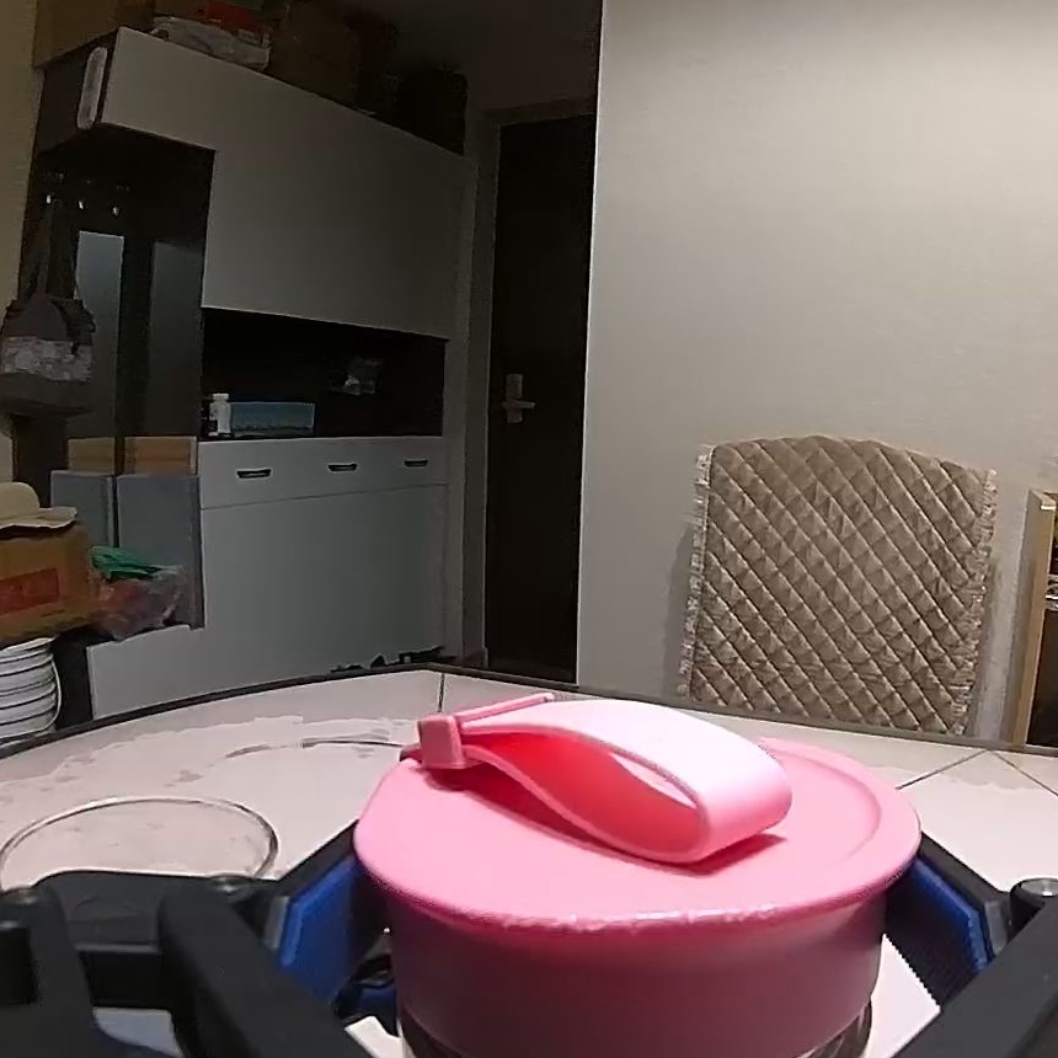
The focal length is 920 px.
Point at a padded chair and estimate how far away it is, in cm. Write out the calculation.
Location: (839, 572)
Opposite edges: (690, 564), (988, 597)
Size in pixels = √((988 − 690)² + (597 − 564)²) = 300 px
Physical size ≈ 41.5 cm
Depth = focal length × physical size / size in pixels = 920 × 41.5 / 300 = 127.3 cm
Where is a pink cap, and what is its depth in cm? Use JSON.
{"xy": [634, 902], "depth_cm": 10.3}
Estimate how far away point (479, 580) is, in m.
3.18
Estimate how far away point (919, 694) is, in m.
1.19
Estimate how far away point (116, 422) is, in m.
2.14
